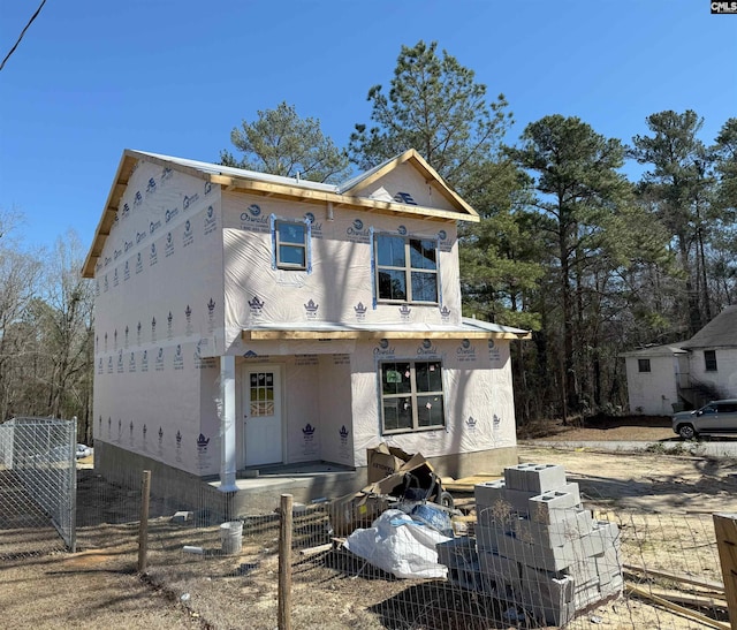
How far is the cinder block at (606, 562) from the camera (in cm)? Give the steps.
Edges: (611, 545), (611, 581)
Actual span: about 35.1 cm
Span in the image = 581 - 545 = 36 px
Focal length: about 520 px
Distance = focal length * actual span / span in the image = 520 * 35.1 / 36 = 507.0 cm
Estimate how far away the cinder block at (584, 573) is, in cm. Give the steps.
Edges: (568, 573), (596, 567)
Actual span: about 27.9 cm
Span in the image = sqrt((596 - 568)^2 + (573 - 567)^2) = 29 px
Distance = focal length * actual span / span in the image = 520 * 27.9 / 29 = 500.3 cm
